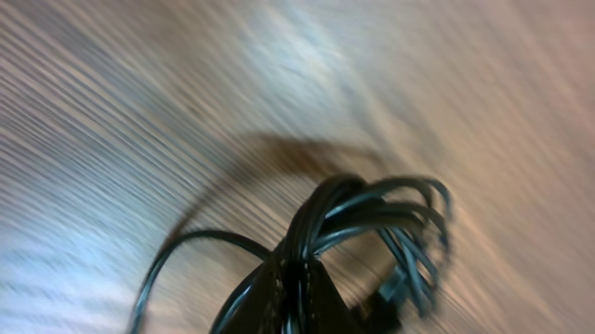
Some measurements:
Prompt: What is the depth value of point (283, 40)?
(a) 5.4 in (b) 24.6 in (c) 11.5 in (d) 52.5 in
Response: a

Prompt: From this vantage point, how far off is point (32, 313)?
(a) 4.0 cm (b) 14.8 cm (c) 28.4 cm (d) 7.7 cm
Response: b

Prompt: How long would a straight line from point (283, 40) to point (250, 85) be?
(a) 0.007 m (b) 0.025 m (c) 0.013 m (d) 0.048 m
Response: b

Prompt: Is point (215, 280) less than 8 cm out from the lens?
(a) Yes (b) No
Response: b

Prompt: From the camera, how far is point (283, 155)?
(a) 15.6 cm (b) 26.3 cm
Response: a

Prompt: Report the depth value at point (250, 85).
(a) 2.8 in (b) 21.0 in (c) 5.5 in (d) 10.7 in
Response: c

